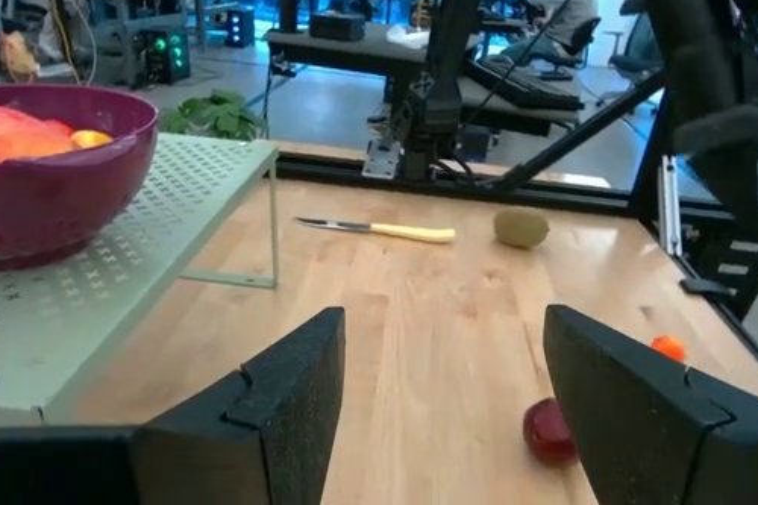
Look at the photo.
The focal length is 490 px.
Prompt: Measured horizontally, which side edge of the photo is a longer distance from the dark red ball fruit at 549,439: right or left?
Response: left

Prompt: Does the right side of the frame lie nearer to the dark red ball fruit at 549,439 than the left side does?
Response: yes

